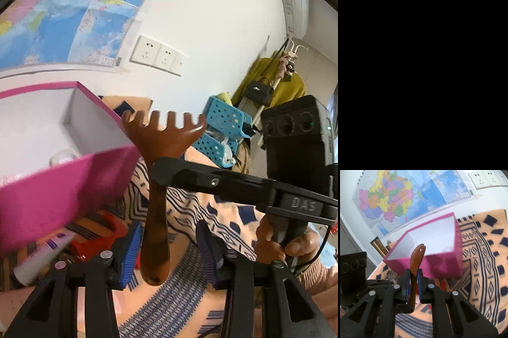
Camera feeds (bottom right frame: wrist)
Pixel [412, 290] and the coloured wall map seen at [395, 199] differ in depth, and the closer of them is pixel [412, 290].
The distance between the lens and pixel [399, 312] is 8.7 centimetres.
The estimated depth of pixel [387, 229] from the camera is 59.9 centimetres.
